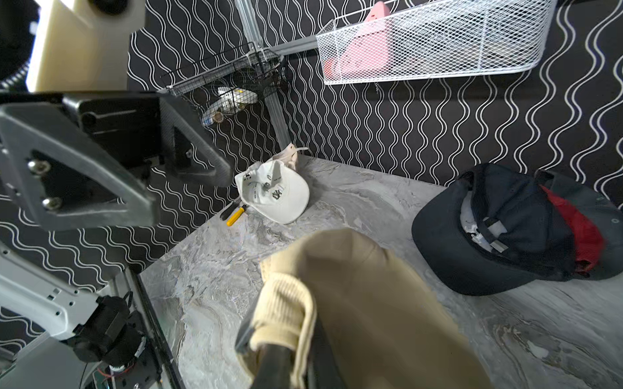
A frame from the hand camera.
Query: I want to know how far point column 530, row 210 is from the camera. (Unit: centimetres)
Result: 40.3 centimetres
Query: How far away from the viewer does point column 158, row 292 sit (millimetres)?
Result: 584 millimetres
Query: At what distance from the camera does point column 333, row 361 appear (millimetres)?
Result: 66 millimetres
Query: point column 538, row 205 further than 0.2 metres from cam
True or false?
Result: True
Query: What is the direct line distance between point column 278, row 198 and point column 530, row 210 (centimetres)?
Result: 59.6 centimetres
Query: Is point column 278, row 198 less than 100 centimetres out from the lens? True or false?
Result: True
